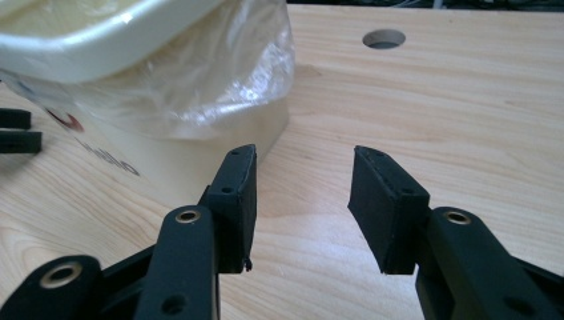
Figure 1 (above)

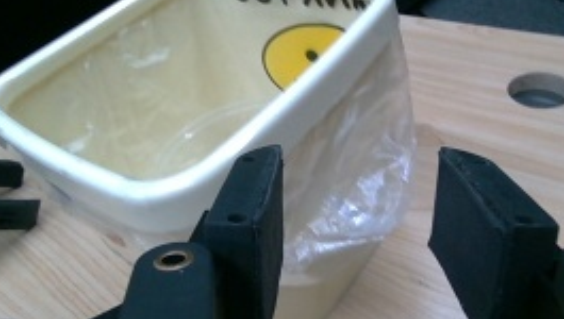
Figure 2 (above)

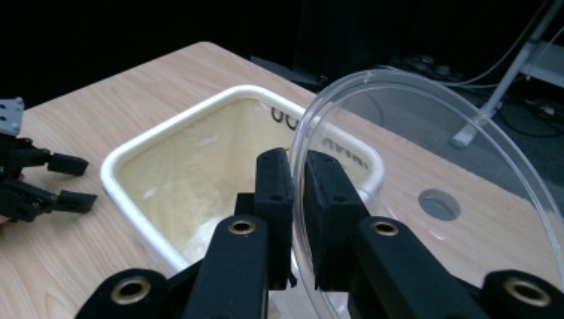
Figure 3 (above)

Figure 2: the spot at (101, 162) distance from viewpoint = 279 millimetres
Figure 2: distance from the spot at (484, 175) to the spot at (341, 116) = 109 millimetres
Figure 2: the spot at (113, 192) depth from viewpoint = 156 millimetres
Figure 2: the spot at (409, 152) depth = 226 millimetres
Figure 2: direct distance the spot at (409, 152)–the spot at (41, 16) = 1041 millimetres
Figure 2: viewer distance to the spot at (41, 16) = 1040 millimetres
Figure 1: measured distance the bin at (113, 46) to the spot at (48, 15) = 153 millimetres
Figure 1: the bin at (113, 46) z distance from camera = 116 millimetres
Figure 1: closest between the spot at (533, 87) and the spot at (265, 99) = The spot at (265, 99)
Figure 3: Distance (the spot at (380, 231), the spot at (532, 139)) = 1845 millimetres
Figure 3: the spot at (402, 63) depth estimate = 1918 millimetres
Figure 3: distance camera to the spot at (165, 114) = 498 millimetres
